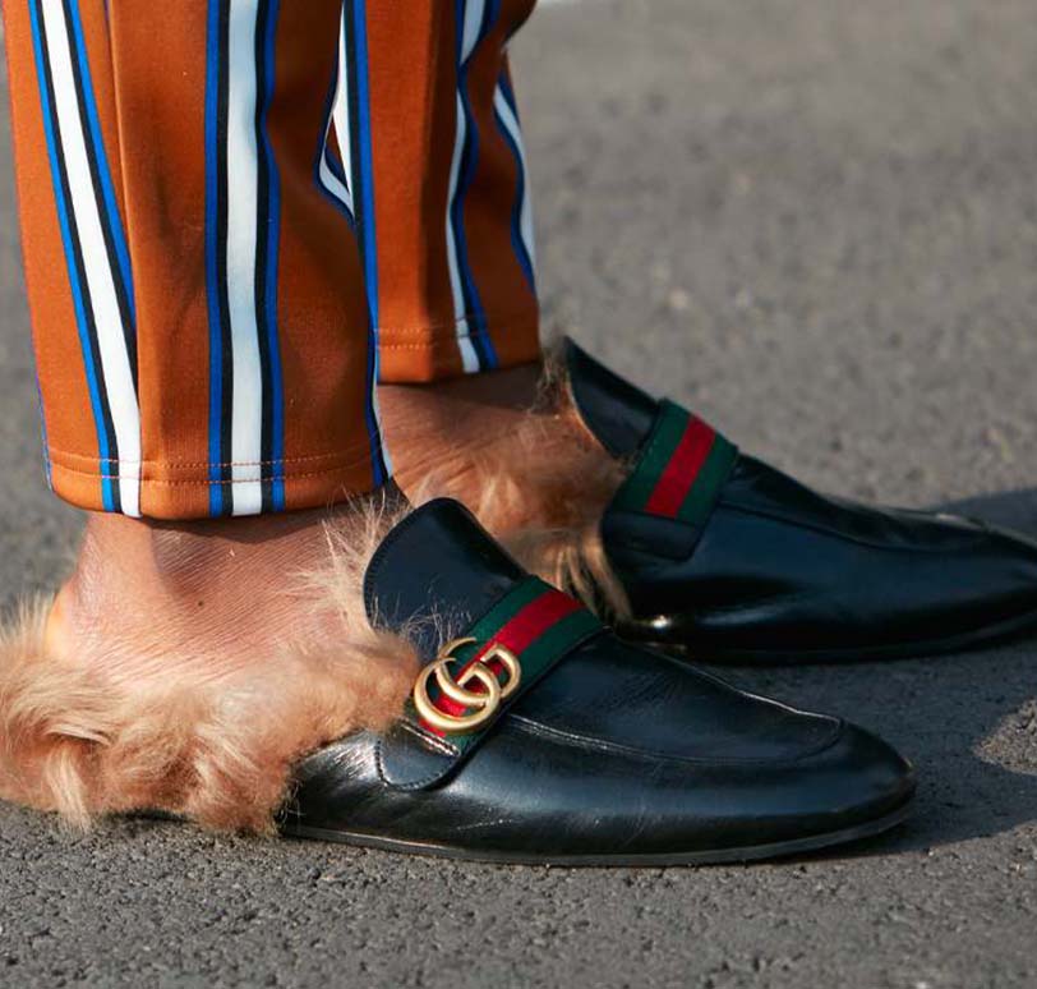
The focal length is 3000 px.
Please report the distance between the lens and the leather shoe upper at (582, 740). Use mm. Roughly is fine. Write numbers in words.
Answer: Nine hundred ninety-eight millimetres.
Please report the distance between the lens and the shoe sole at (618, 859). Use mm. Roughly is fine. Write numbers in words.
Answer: One thousand millimetres.
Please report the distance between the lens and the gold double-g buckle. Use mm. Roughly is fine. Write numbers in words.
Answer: Nine hundred ninety-six millimetres.
